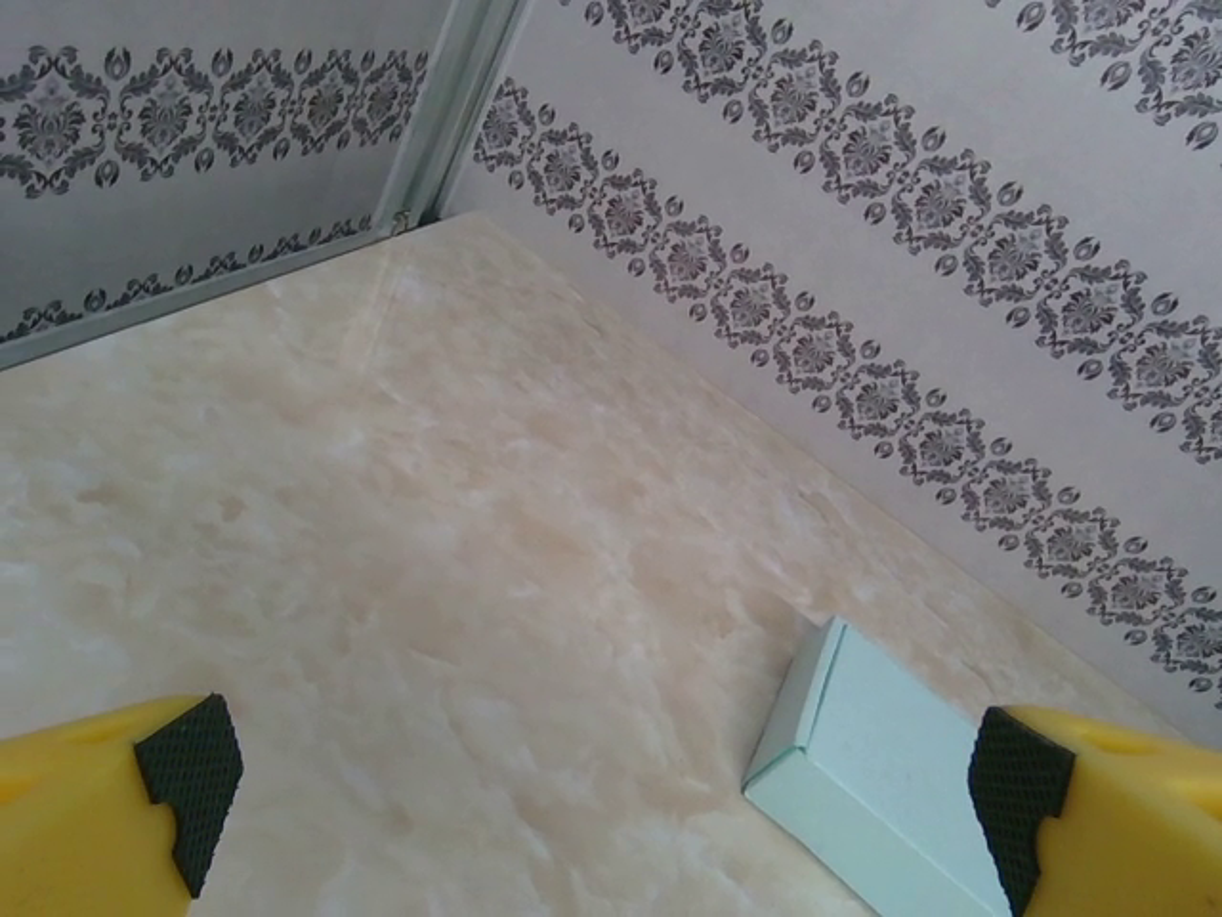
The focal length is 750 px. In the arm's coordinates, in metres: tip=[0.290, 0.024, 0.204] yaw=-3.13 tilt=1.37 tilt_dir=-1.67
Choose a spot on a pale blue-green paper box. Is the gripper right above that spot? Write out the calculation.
Pale blue-green paper box: pixel (863, 755)
Going straight down, the gripper lands: below the image
Offset right in the image ~ 0.217 m
Offset up in the image ~ 0.130 m
Image right, in the arm's axes = (cos(yaw), sin(yaw)) = (cos(-3.13), sin(-3.13)) = (-1.000, -0.012)
Image up, in the arm's axes = (-sin(yaw), cos(yaw)) = (0.012, -1.000)
Move = offset right * image right + offset up * image up = 0.217 * (-1.000, -0.012) + 0.130 * (0.012, -1.000) = (-0.215, -0.133) m
Target = tip + move = (0.290, 0.024) + (-0.215, -0.133) = (0.075, -0.109) m
Length of the move = sqrt((-0.215)**2 + (-0.133)**2) = 0.253 m
Lined up (within 0.02 m)? 0.253 >= 0.02, so no
